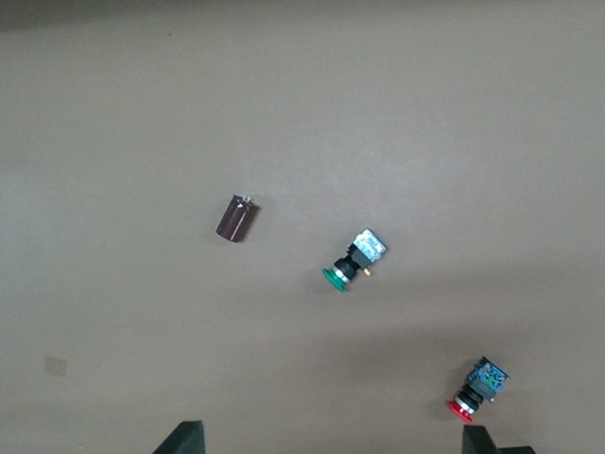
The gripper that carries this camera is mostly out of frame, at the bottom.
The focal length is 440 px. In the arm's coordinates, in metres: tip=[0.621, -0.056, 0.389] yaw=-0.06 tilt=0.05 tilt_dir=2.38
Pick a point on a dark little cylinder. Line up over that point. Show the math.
Dark little cylinder: pixel (238, 218)
Where the gripper would land: (366, 295)
Error right in the image ≈ -0.151 m
Error up in the image ≈ 0.097 m
Image right, in the arm's axes = (cos(yaw), sin(yaw)) = (cos(-0.06), sin(-0.06)) = (0.998, -0.060)
Image up, in the arm's axes = (-sin(yaw), cos(yaw)) = (0.060, 0.998)
Move = error right × image right + error up × image up = -0.151 × (0.998, -0.060) + 0.097 × (0.060, 0.998) = (-0.145, 0.106) m
New position = tip + move = (0.621, -0.056) + (-0.145, 0.106) = (0.476, 0.050) m
Distance to move = √((-0.145)² + 0.106²) = 0.180 m
Already lined up (within 0.02 m)? 0.180 ≥ 0.02, so no
